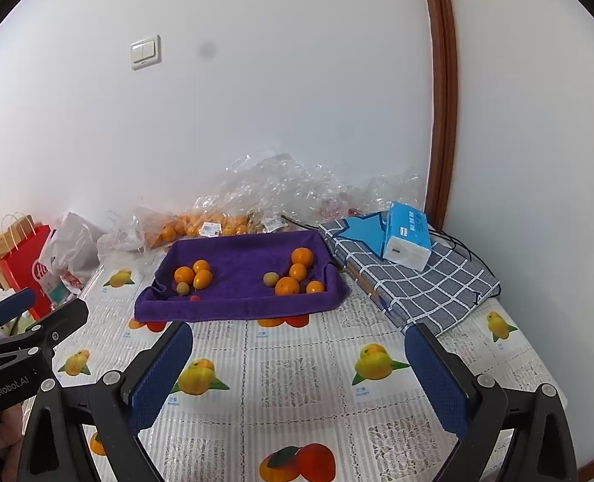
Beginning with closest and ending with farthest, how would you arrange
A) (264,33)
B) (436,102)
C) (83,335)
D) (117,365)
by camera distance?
1. (117,365)
2. (83,335)
3. (264,33)
4. (436,102)

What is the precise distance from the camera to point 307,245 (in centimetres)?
54.8

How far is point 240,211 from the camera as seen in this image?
656mm

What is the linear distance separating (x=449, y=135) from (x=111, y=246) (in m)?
0.930

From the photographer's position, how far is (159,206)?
2.258ft

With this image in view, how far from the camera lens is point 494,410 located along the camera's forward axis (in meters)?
0.047

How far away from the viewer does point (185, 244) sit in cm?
55.3

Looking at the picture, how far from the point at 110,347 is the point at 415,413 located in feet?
1.563

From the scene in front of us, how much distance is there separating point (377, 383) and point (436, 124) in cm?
69.1

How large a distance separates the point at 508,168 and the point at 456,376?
0.603 metres

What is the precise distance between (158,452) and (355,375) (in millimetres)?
279

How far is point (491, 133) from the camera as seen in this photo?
1.512 ft

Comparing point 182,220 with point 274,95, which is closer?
point 274,95

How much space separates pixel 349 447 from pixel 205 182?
67.0 centimetres

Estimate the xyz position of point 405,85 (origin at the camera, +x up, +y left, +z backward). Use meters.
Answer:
(0.437, -0.298, -0.582)

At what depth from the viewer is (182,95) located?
0.548 meters

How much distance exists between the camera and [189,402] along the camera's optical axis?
26.8 centimetres

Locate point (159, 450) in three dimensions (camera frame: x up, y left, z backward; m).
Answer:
(-0.250, 0.167, -0.203)

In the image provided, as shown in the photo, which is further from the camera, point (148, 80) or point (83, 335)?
point (148, 80)

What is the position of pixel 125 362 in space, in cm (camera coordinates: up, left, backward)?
(-19.0, 27.4, -31.3)

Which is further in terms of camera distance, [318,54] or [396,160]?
[396,160]

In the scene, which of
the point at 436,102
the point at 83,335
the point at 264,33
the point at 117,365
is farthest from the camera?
the point at 436,102

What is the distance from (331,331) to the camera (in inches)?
14.84
